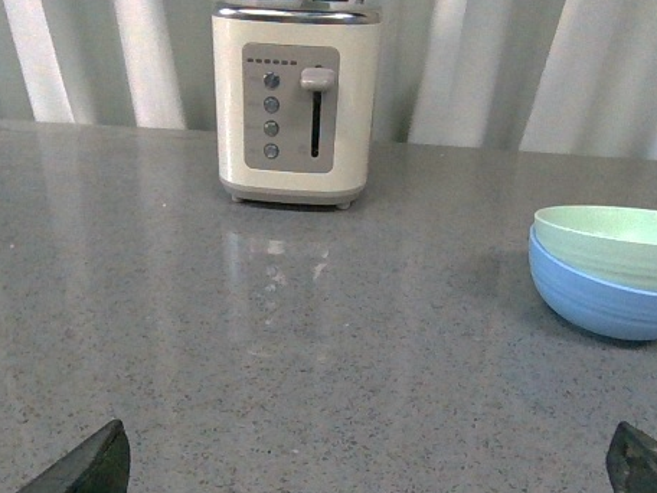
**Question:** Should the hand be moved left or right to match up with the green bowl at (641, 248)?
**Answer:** Right.

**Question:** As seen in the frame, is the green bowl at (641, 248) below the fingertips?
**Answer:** No.

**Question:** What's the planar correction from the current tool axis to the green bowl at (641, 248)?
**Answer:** 7.4 inches to the right; 2.4 inches down.

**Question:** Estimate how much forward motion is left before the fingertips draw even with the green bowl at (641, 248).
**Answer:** 9.2 inches.

